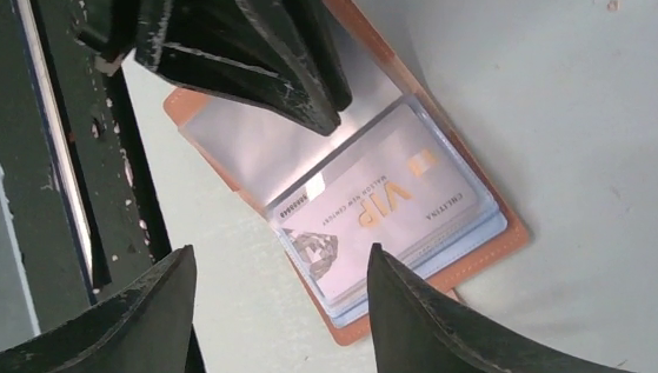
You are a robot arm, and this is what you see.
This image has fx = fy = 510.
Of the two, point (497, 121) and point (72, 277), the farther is point (72, 277).
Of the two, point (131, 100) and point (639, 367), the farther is point (131, 100).
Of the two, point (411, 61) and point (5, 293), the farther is point (5, 293).
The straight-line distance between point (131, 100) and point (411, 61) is 176 millimeters.
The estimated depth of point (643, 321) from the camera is 210 millimeters.
